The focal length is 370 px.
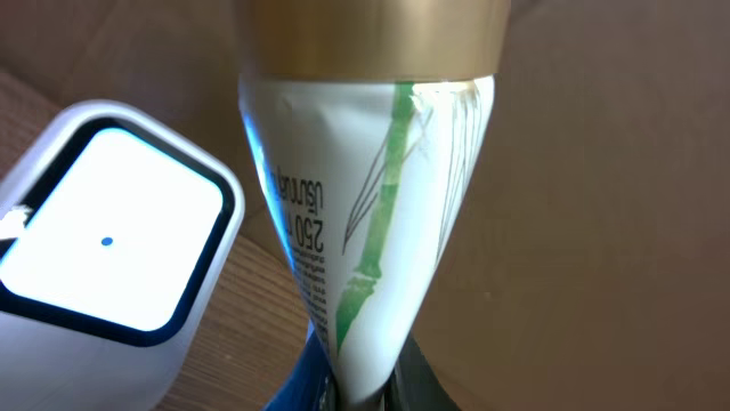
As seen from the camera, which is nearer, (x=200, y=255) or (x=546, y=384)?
(x=200, y=255)

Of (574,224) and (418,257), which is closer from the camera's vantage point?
(418,257)

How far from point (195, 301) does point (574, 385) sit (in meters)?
0.488

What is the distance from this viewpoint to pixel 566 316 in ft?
1.190

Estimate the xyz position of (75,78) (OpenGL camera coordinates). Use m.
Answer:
(-0.185, 0.081, -0.237)

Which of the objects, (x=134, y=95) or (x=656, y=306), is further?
(x=656, y=306)

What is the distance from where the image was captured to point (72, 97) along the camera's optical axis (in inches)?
9.70

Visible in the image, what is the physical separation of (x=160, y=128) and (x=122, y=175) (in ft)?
0.096

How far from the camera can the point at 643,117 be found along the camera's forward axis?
219mm

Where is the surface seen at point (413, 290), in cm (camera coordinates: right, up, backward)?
(0.9, -1.6, -6.7)

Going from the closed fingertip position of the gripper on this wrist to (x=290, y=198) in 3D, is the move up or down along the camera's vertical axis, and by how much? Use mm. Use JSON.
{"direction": "up", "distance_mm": 36}

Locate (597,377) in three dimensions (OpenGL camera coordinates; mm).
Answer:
(285, -210, -443)

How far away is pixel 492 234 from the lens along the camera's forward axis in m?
0.296

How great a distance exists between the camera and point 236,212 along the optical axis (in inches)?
7.48

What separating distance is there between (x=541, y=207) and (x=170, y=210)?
0.799ft

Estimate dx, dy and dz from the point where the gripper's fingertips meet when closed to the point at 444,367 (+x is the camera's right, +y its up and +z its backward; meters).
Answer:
(0.098, -0.158, -0.340)

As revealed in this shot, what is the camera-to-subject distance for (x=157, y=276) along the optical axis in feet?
0.526

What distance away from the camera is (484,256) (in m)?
0.314

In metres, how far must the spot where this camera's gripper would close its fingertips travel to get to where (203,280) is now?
0.107

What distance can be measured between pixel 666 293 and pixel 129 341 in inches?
16.10

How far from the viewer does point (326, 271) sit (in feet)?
0.206

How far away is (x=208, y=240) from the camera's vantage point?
178 mm

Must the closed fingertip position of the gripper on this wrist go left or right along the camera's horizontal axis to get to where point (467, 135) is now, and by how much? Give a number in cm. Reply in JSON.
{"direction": "right", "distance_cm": 1.8}

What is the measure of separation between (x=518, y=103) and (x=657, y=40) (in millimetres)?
72

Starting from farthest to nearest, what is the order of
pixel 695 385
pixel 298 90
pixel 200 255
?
pixel 695 385 → pixel 200 255 → pixel 298 90

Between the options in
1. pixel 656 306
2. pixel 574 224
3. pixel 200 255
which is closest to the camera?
pixel 200 255

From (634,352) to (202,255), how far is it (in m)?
0.455
